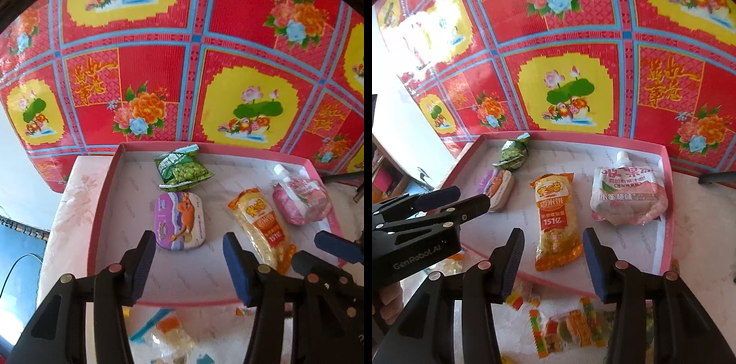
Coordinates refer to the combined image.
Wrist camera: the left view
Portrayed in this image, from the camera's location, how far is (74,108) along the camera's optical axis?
16.9 centimetres

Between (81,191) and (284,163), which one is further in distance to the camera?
(284,163)

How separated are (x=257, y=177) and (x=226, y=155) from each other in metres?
0.055

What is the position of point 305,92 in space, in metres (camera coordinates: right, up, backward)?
(0.141, 0.107, -0.139)

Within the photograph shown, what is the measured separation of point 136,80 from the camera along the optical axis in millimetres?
151

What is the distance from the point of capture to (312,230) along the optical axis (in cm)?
17.6

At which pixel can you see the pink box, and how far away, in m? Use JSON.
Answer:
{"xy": [103, 213], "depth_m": 0.153}

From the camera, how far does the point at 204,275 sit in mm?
142

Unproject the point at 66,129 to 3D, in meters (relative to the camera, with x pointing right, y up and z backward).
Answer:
(-0.161, 0.075, -0.190)

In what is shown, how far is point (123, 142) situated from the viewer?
0.652ft

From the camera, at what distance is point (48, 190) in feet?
1.031

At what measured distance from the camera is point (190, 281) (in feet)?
0.453

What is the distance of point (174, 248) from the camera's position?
0.144 meters

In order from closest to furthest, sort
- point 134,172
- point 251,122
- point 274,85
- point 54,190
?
point 274,85 → point 251,122 → point 134,172 → point 54,190

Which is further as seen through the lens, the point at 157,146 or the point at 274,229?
the point at 157,146

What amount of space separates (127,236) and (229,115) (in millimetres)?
172

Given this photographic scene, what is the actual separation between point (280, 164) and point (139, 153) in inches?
7.97

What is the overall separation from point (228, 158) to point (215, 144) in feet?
0.098
